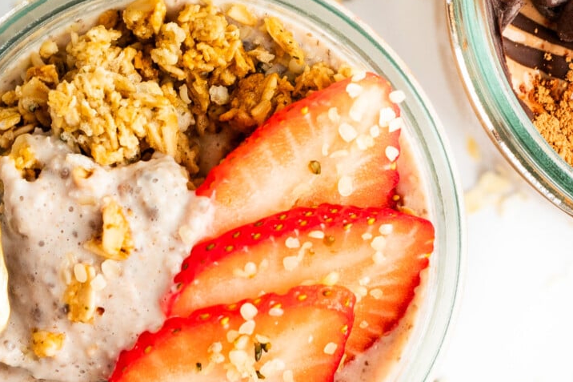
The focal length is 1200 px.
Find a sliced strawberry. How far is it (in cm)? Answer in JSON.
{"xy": [314, 258], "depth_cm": 19.1}
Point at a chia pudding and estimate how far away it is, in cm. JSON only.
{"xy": [155, 226], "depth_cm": 19.1}
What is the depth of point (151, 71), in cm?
20.4
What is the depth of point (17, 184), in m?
0.192
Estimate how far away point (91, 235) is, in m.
0.192
